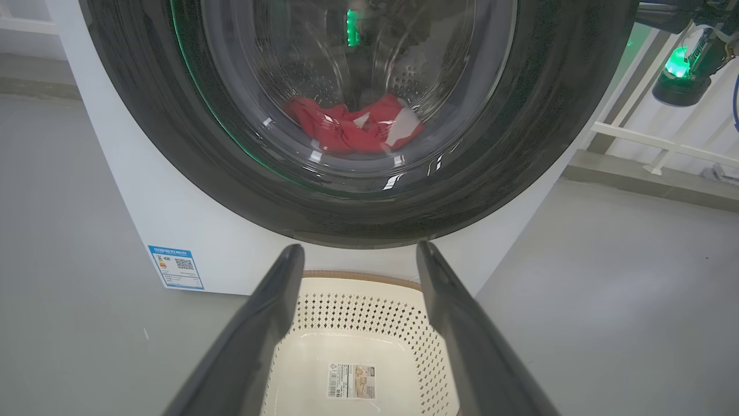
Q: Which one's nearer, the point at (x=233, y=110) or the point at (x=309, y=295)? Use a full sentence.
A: Checking the point at (x=233, y=110) against the point at (x=309, y=295), the one with less depth is the point at (x=233, y=110).
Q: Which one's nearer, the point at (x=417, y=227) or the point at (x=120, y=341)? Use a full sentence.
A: Checking the point at (x=417, y=227) against the point at (x=120, y=341), the one with less depth is the point at (x=417, y=227).
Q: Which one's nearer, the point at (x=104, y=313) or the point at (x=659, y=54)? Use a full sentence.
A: Checking the point at (x=104, y=313) against the point at (x=659, y=54), the one with less depth is the point at (x=104, y=313).
